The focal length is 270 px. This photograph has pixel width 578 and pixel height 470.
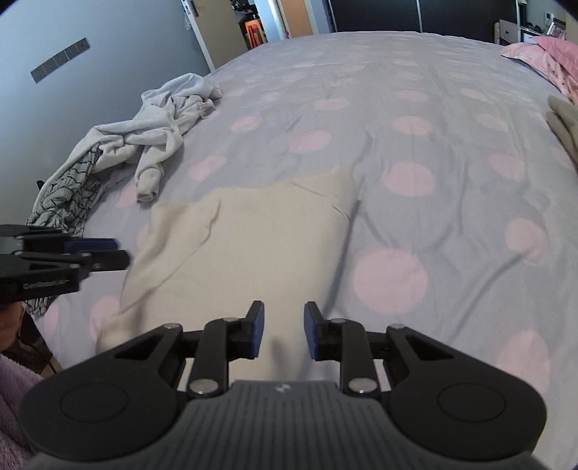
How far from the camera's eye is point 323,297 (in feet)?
0.732

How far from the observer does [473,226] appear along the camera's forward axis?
0.249 m

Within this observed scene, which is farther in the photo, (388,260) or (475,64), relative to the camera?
(475,64)

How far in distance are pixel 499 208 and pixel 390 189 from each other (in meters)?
0.148

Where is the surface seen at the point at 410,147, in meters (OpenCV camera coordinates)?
(0.189, -0.144, 0.357)

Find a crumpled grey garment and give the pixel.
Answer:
[162,134]

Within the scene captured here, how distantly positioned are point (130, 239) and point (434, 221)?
1.430 feet

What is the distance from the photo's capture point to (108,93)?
4.151 feet

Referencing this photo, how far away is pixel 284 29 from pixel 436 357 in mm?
4087

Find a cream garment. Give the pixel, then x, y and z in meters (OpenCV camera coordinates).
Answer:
[249,235], at (-0.035, -0.009, 0.267)

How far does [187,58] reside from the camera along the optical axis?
163.9cm

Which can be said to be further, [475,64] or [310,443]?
[475,64]

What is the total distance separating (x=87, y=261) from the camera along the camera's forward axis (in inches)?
6.72

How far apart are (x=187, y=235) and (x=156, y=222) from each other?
0.048 m

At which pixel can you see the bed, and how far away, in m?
[415, 119], 0.407 m

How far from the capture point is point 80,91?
1095 millimetres

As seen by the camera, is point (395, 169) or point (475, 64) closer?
point (395, 169)

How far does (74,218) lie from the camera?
1.548 feet

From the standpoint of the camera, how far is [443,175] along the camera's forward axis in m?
0.309

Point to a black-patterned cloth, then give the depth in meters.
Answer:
(68, 198), 0.429 meters

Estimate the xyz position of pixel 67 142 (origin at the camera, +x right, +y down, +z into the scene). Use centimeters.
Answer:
(-129.6, -60.4, 114.0)
